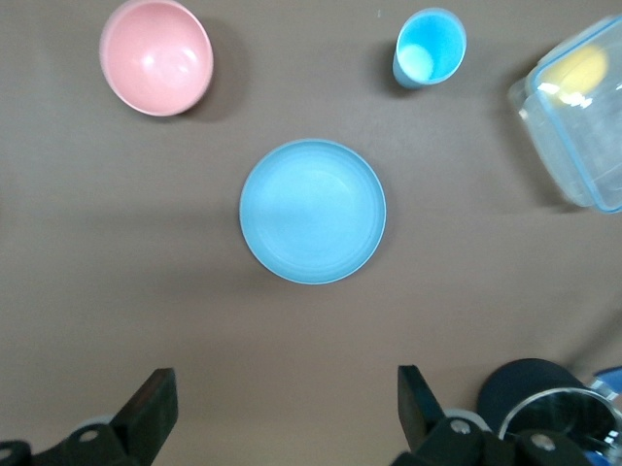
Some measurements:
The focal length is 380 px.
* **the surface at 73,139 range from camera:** 52.6 cm.
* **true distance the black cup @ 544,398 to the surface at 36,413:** 77.8 cm.
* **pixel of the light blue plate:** 313,211
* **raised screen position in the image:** Not in this picture.
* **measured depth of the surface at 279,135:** 51.8 cm.
